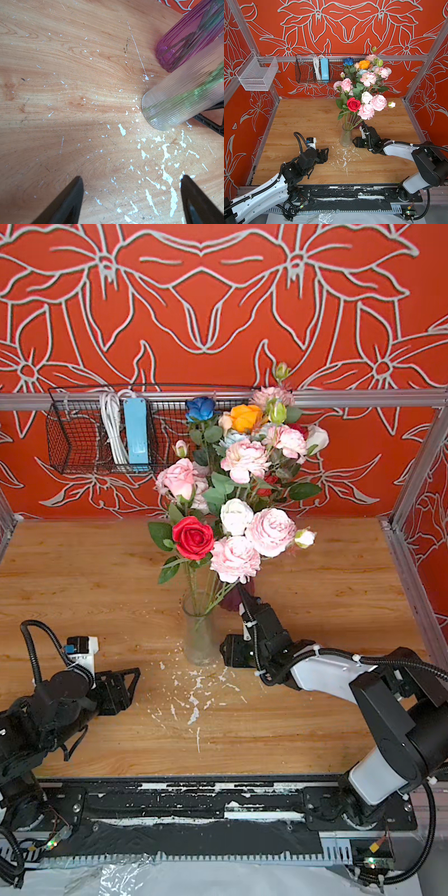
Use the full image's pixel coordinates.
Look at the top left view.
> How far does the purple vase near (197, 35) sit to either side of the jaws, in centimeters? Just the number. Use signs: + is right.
+14
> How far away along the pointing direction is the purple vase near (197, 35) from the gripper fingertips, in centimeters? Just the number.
26
